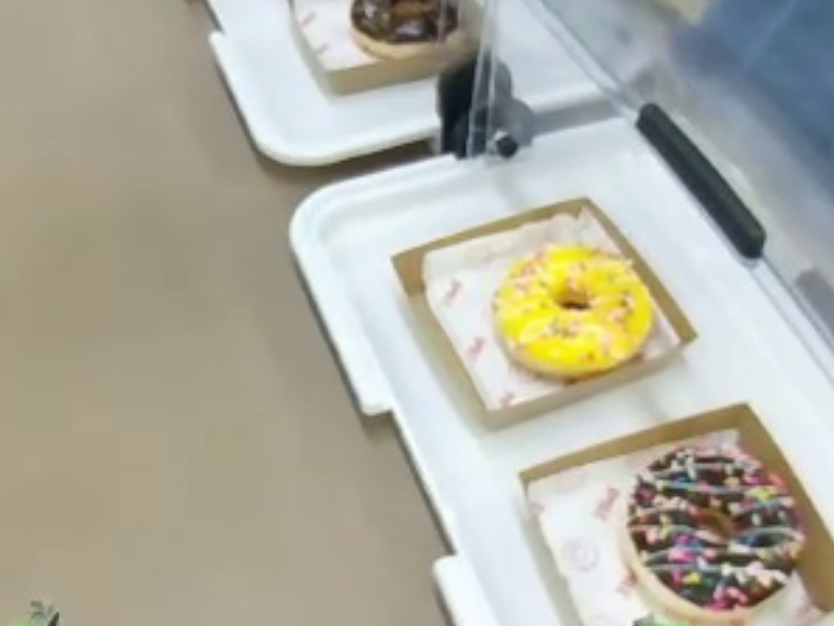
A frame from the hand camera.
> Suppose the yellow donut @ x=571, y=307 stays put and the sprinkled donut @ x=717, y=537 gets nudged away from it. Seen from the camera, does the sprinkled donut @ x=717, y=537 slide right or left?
right
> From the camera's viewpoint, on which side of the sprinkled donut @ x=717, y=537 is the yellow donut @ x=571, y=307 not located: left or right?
right
